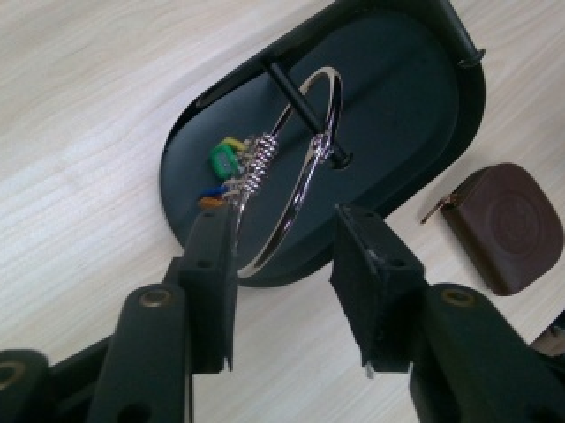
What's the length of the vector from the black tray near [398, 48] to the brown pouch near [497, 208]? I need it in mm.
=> Approx. 163 millimetres.
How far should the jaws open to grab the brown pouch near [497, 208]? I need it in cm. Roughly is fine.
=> Approx. 11 centimetres.
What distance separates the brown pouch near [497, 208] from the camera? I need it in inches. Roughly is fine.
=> Approx. 13 inches.
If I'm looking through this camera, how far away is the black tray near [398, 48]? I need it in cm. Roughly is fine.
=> Approx. 33 centimetres.
